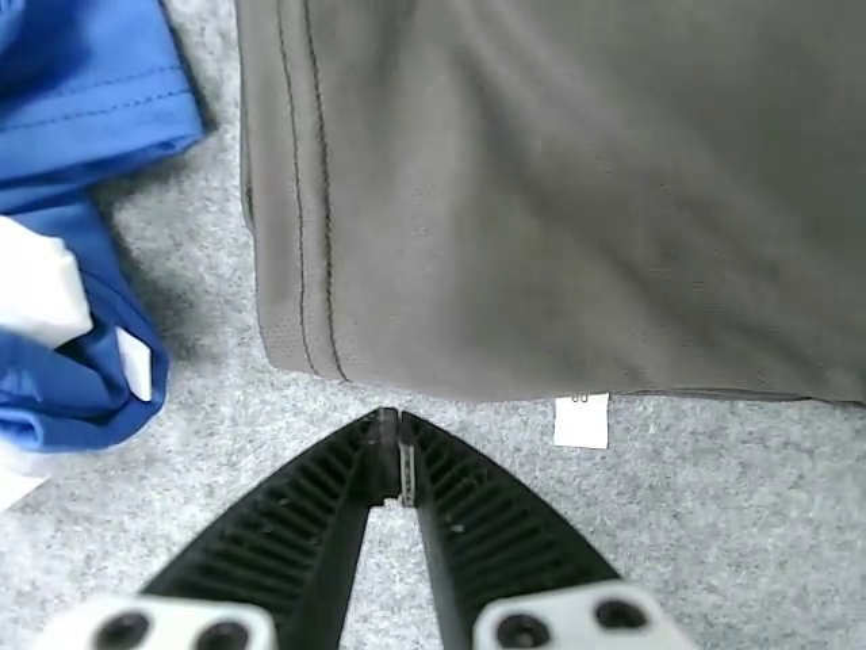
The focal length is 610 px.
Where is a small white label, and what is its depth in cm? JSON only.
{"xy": [582, 420], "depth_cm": 18.2}
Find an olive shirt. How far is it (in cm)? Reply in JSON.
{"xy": [568, 188], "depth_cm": 16.1}
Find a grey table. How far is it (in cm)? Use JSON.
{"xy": [759, 543], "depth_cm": 19.5}
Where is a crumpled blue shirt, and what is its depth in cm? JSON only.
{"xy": [81, 95], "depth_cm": 14.4}
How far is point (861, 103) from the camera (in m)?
0.153
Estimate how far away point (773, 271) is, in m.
0.167
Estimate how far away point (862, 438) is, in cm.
18.2
